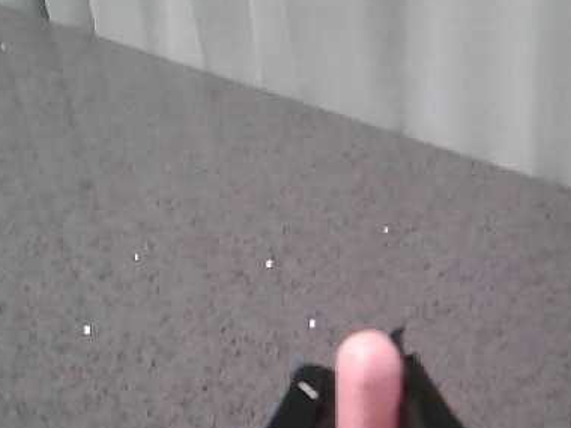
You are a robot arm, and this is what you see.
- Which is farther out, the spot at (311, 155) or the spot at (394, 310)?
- The spot at (311, 155)
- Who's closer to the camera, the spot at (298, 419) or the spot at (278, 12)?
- The spot at (298, 419)
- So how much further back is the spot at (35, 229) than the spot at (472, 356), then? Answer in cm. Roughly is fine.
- 16 cm
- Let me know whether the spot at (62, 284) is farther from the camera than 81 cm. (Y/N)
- N
